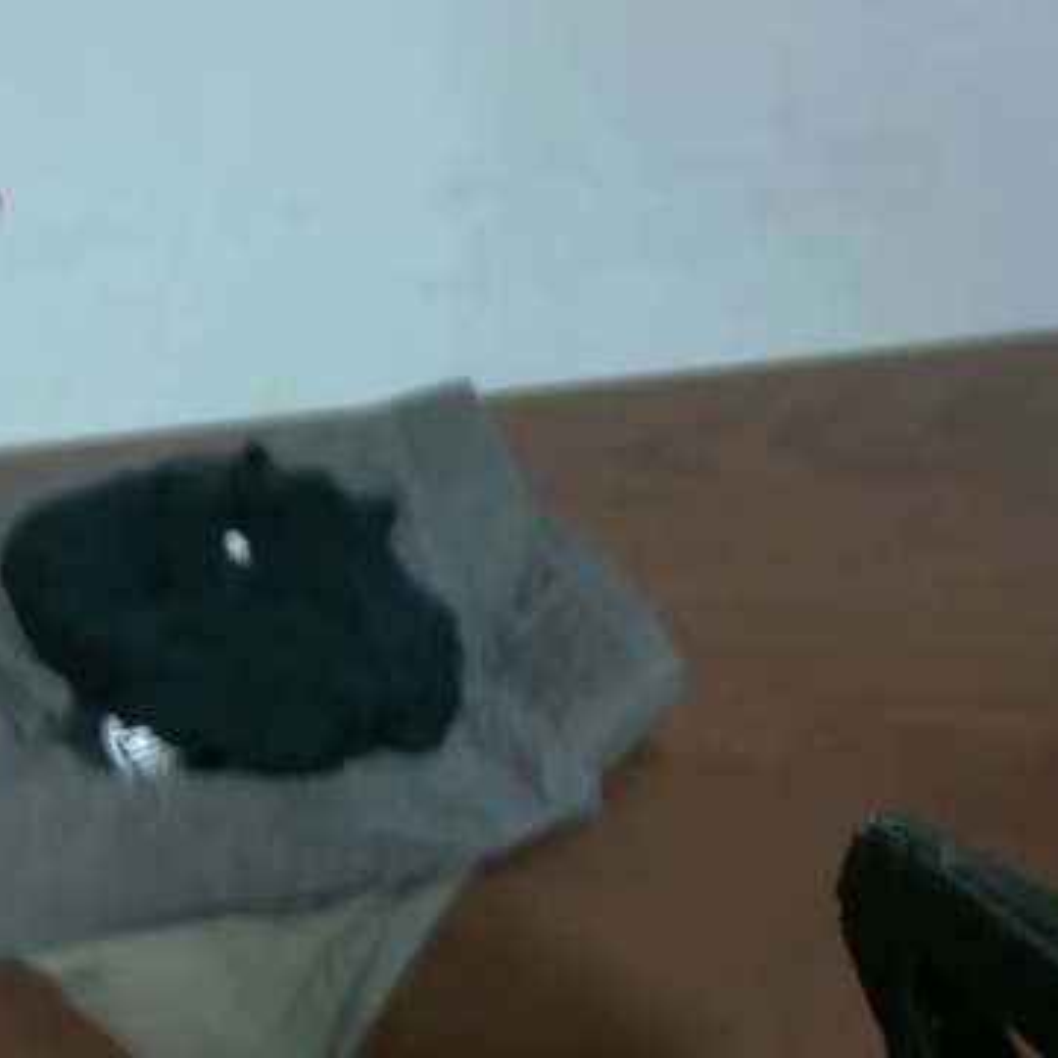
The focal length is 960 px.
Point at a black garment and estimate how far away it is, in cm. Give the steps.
Position in the image: (263, 645)
Endpoints: (40, 656), (415, 583)
Apparent span = √((415 - 40)² + (656 - 583)²) = 382 px
Physical span ≈ 13.4 cm
Distance = focal length × physical span / apparent span = 960 × 13.4 / 382 = 33.7 cm
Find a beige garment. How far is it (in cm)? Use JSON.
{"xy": [236, 985], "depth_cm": 28.8}
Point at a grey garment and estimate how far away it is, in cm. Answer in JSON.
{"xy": [86, 853], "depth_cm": 29.2}
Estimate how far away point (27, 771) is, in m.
0.306
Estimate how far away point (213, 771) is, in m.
0.300
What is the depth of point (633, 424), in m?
0.613
